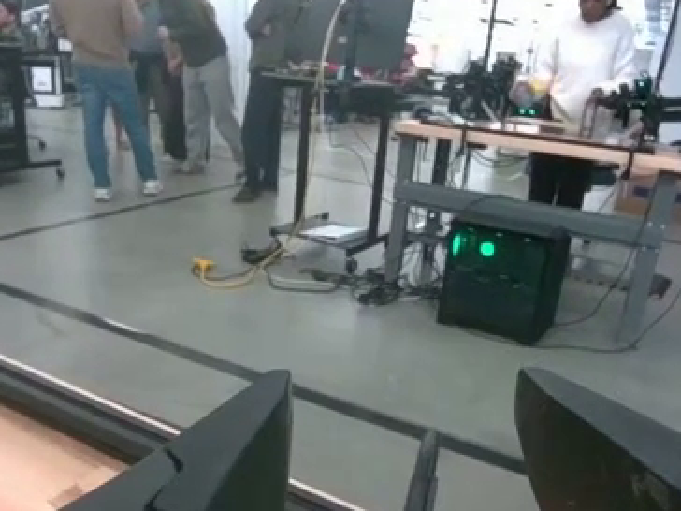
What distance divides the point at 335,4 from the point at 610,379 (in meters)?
2.155

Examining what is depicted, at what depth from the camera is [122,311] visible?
8.257ft

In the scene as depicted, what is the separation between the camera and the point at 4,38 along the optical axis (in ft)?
13.965

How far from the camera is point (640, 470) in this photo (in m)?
0.068

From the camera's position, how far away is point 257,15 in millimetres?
3277

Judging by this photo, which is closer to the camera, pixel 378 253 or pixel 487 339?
pixel 487 339

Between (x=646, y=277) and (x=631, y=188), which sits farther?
(x=631, y=188)

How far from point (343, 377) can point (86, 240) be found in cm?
189.3

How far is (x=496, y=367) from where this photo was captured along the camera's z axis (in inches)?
89.49

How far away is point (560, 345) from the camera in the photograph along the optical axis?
2508 millimetres

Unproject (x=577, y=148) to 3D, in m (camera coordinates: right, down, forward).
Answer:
(0.917, -0.411, 2.365)

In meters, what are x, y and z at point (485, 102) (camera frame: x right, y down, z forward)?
(0.692, -0.728, 2.928)

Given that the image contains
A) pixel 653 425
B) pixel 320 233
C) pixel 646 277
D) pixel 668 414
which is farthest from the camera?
pixel 320 233

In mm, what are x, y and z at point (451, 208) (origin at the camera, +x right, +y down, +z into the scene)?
(478, -198, 2617)

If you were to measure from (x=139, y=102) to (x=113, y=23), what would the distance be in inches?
19.56

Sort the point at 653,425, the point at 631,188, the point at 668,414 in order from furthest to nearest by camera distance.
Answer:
the point at 631,188 → the point at 668,414 → the point at 653,425

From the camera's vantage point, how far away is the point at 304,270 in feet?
10.298

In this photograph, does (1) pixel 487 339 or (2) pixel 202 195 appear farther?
(2) pixel 202 195

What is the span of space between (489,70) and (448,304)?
1182 mm

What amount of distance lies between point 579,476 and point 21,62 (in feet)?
16.354

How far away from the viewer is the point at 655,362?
2415 millimetres

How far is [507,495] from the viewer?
61.96 inches

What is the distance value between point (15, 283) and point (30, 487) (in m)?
2.673
